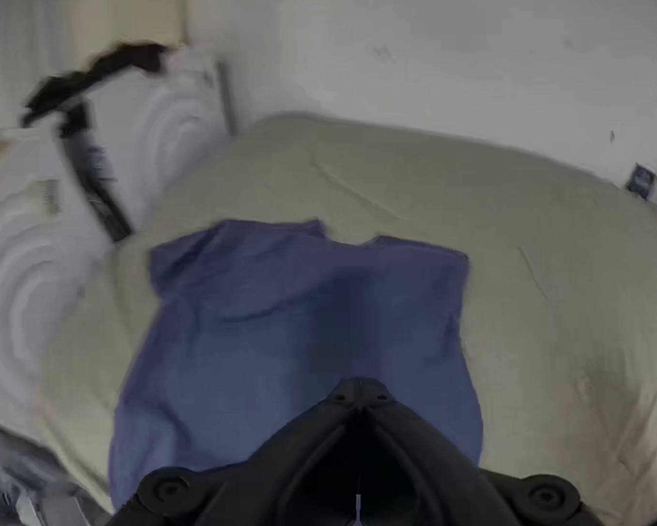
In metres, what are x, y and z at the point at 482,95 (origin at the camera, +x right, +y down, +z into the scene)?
(0.515, -0.594, 0.732)

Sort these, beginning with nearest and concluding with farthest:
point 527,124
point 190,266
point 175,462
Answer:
point 175,462, point 190,266, point 527,124

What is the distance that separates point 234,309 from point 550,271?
1.823 ft

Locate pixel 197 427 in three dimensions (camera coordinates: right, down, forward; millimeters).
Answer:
(-170, 201, 278)

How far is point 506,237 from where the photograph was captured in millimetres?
459

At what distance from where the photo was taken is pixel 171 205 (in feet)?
1.924

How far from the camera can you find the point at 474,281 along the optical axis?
0.394 meters

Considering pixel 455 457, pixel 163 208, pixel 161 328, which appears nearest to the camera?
pixel 455 457

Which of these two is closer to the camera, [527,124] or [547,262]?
[547,262]

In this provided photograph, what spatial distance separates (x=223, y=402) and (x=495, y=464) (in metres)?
0.343

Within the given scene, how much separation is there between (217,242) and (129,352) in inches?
9.76

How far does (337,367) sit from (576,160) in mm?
1188

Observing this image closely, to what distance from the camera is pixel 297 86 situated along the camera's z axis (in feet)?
2.993

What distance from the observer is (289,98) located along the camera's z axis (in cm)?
95.7

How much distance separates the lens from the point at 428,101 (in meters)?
0.820

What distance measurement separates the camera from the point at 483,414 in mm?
266

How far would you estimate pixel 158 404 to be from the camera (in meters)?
0.294

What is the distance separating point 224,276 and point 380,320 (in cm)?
25.5

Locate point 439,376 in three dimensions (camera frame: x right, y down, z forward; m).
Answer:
(0.136, 0.143, 0.304)

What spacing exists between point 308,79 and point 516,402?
111.9 centimetres

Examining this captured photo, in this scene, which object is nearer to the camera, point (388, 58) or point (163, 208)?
point (163, 208)

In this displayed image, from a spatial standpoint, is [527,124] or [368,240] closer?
[368,240]

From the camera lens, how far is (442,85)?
75.8 centimetres
